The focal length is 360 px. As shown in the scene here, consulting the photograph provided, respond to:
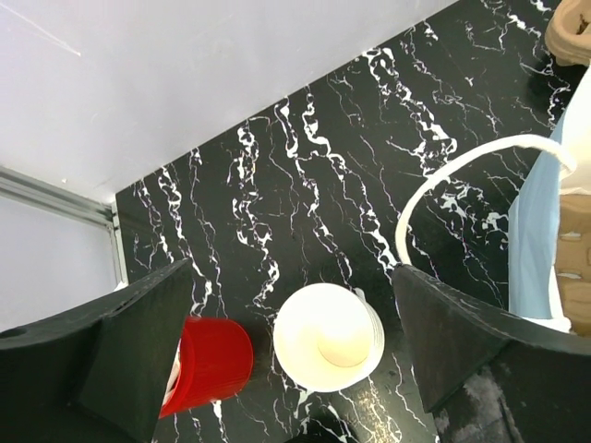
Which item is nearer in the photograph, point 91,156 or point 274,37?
point 274,37

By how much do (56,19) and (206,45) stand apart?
159mm

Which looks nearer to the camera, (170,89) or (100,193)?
(170,89)

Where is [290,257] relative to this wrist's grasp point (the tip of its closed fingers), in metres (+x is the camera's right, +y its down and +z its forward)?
(-0.007, 0.027, 0.352)

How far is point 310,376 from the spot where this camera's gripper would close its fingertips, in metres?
0.200

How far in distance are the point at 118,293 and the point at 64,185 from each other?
59.9 cm

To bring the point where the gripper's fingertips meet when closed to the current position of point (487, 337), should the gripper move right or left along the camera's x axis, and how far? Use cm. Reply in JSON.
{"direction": "right", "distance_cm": 4.3}

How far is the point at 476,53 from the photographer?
0.490m

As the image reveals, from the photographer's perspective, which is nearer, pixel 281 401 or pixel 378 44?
pixel 281 401

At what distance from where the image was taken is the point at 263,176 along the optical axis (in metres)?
0.554

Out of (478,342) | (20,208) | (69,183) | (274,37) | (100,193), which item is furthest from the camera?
(100,193)

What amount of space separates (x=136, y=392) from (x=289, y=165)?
0.468 meters

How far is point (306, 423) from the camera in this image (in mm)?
433

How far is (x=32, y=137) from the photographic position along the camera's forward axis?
487mm

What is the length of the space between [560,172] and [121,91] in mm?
490

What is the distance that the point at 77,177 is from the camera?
0.586m

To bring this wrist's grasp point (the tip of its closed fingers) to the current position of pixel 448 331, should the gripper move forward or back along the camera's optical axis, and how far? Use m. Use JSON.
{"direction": "back", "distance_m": 0.054}

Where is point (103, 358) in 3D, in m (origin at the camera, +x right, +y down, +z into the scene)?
(-0.043, 0.030, 0.080)

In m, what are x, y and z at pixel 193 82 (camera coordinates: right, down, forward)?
(-0.143, -0.198, 0.497)

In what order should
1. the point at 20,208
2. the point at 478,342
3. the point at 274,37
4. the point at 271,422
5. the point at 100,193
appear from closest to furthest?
the point at 478,342
the point at 271,422
the point at 274,37
the point at 20,208
the point at 100,193

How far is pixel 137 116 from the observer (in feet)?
1.693

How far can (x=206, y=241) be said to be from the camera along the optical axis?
55.8 centimetres

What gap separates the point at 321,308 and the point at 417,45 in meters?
0.414

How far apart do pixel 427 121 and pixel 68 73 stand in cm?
45.4

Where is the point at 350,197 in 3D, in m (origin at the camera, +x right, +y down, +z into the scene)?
(0.074, -0.037, 0.496)

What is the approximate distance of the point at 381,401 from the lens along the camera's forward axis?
41.2cm

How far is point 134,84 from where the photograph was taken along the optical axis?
0.467 meters
